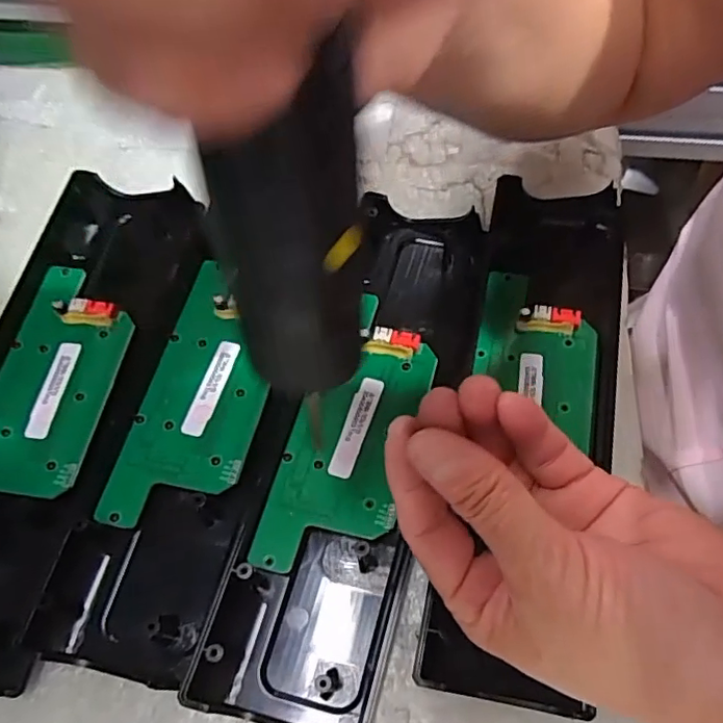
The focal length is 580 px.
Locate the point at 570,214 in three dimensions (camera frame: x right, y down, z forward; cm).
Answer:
(11.1, -7.4, 31.4)

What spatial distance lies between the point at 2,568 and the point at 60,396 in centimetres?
7.8

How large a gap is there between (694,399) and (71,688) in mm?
283

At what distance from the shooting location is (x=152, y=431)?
0.262 metres

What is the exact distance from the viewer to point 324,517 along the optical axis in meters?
0.236

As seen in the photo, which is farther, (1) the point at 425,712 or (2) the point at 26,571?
(2) the point at 26,571

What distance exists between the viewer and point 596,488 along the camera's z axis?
0.582 feet

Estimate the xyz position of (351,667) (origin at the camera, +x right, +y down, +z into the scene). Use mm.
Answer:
(-4, 120, 211)

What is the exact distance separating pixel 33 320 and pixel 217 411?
0.103 m

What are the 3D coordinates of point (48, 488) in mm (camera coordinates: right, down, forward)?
(-134, 57, 251)

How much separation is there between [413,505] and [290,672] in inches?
3.77

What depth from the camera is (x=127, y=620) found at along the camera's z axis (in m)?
0.225

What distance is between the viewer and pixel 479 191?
33.3 cm

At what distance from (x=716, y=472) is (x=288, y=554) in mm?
177

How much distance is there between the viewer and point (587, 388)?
0.255 m

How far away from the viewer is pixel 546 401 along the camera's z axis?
0.838 ft

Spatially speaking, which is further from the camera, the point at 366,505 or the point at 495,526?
the point at 366,505

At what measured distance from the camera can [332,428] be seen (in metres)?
0.256

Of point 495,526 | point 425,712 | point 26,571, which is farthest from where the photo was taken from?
point 26,571

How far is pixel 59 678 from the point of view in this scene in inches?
8.66

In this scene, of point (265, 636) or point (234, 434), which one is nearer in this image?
point (265, 636)

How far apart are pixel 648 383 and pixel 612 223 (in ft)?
0.286

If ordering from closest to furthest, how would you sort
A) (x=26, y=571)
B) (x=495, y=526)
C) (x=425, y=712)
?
1. (x=495, y=526)
2. (x=425, y=712)
3. (x=26, y=571)
